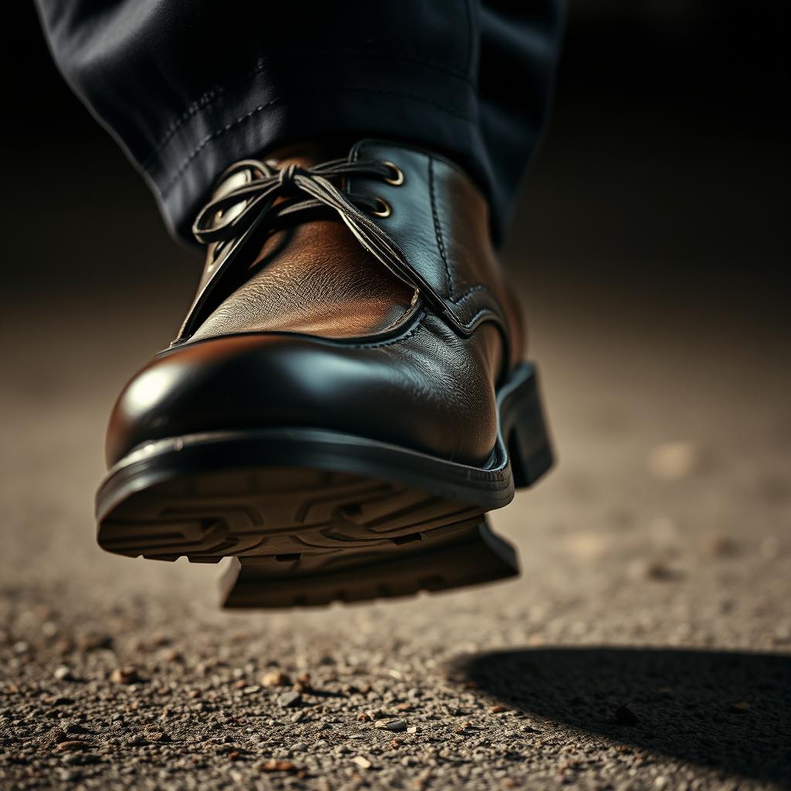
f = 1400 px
Checking the shoe toe cap seen at <308, 395> against the shoe heel block seen at <375, 573>, the farther from the camera turns out to be the shoe heel block.
Checking the rubber outsole seen at <324, 508> against the shoelace seen at <303, 199>, the farther from the camera turns out to be the shoelace.
A gripper closing on the black leather shoe seen at <331, 390> needs an opening of about 10.6 cm.
Along the camera's viewing axis, the shoe upper seen at <341, 310> is 39.5 cm out.
The scene depth at the black leather shoe seen at <331, 390> is 35.7 cm.
The longest measurement of the shoe toe cap seen at <308, 395> is around 9.5 cm.
